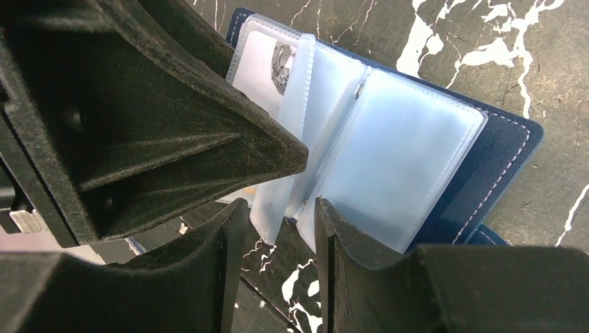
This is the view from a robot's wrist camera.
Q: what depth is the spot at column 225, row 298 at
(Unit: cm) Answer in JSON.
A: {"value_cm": 9.8}
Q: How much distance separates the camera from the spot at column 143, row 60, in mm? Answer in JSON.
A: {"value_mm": 76}
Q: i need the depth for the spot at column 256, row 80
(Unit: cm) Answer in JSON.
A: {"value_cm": 14.7}
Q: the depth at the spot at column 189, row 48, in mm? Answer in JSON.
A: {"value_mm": 126}
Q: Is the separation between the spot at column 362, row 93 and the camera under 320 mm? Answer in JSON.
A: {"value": true}
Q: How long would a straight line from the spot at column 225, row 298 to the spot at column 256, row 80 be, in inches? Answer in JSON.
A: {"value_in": 3.9}
